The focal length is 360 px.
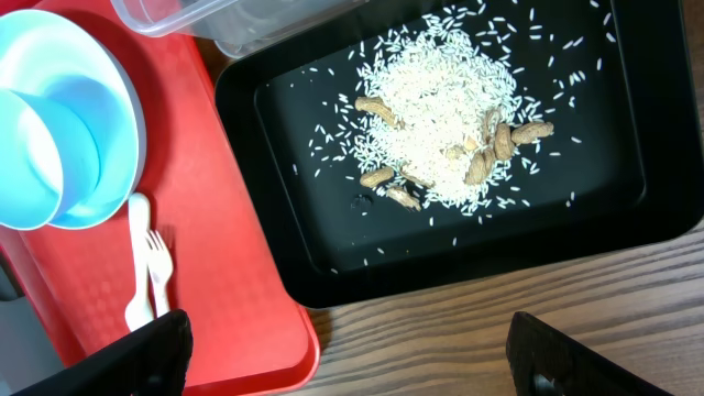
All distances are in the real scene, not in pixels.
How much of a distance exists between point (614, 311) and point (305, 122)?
0.266 m

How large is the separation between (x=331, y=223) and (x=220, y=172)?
104 millimetres

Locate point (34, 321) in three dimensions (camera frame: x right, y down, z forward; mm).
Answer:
(-344, 137, 388)

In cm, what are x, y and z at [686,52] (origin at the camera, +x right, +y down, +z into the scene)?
(17.4, -7.4, 18.2)

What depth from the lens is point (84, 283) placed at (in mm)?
366

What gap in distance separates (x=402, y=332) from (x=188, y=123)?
0.819 ft

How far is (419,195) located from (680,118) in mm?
154

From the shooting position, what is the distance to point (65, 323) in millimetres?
384

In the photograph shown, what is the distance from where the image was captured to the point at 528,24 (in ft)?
0.741

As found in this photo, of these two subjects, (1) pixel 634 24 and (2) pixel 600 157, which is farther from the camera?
(2) pixel 600 157

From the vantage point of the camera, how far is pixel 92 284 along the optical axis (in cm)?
36.3

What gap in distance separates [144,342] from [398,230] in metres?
0.219

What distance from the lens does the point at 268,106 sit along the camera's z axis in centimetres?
27.7

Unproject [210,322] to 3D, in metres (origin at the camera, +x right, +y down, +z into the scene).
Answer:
(-0.132, 0.120, 0.339)

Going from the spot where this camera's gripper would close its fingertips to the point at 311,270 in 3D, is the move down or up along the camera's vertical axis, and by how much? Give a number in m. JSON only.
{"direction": "down", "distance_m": 0.026}

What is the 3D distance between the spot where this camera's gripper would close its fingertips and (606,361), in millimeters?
57

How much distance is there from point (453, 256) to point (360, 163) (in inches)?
3.93

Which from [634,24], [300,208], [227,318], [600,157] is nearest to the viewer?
[634,24]

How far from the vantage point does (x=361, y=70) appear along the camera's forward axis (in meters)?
0.255

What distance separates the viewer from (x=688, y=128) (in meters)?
0.193

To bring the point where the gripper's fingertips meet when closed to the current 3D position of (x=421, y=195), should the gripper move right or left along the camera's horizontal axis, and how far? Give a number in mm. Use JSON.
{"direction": "right", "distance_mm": 54}

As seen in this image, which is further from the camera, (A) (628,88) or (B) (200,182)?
(B) (200,182)

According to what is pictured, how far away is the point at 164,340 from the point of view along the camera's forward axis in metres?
0.081

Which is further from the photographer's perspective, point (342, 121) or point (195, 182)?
point (195, 182)

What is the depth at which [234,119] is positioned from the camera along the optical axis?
0.852 feet

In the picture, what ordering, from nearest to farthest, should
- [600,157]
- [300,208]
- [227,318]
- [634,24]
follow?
[634,24], [600,157], [300,208], [227,318]

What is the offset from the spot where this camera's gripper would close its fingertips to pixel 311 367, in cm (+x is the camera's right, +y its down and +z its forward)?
(-3.2, 11.4, 21.5)
